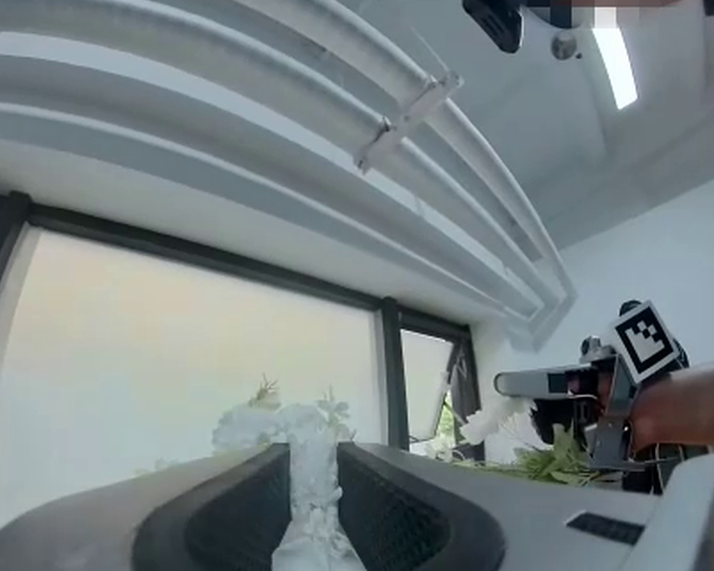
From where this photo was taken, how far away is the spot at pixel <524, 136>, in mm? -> I'd estimate 2006 millimetres.
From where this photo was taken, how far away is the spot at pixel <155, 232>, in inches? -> It's about 28.7 inches away.
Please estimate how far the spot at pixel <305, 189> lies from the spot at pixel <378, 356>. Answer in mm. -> Straight line: 850 millimetres.
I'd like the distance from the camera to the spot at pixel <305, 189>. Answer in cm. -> It's roughly 89.9 centimetres from the lens.
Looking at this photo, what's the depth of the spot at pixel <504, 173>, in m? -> Roughly 0.955 metres from the viewpoint.
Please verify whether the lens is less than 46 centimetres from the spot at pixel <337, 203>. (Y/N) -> N
